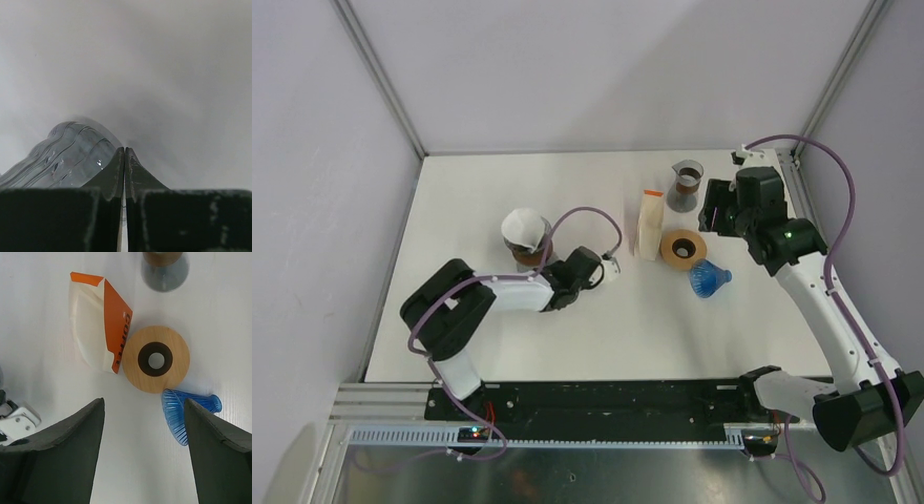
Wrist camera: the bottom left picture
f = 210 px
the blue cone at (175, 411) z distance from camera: 15 inches
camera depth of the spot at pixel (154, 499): 15 inches
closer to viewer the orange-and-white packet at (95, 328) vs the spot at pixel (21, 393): the orange-and-white packet at (95, 328)
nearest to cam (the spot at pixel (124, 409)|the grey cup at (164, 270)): the grey cup at (164, 270)
